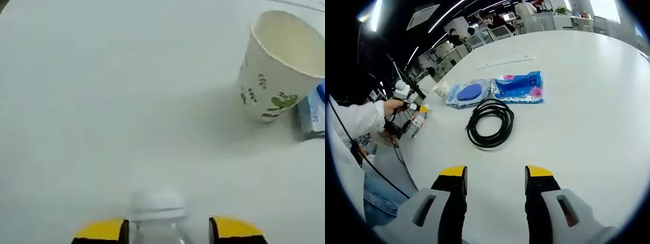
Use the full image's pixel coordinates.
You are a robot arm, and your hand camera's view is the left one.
1. how far behind the point at (15, 218), depth-wise, is the table at pixel (104, 75)? Roughly is fine. Tell me briefly.
By about 61 millimeters.
2. how far behind the point at (258, 181), depth-wise, is the point at (233, 118)? Roughly is fine. Tell me briefly.
By about 25 millimeters.
3. how far behind the tilted cup at pixel (283, 63), depth-wise, is the point at (9, 192)? Roughly is fine. Tell me briefly.
By about 47 millimeters.
4. Could you check if the point at (4, 97) is closer to the camera than 120 millimeters? Return a boolean.
false
5. depth of the point at (190, 158)
Roughly is fine. Answer in a sentence.
The point at (190, 158) sits about 158 millimeters away.
6. Say how far the tilted cup at pixel (283, 63) is from the table at pixel (104, 75). Roughly is fine. Tell me briefly.
Just about 161 millimeters.
7. Estimate how far from the lens the point at (248, 49) is. Roughly is fine. Tell me briefly.
Looks like 123 millimeters.
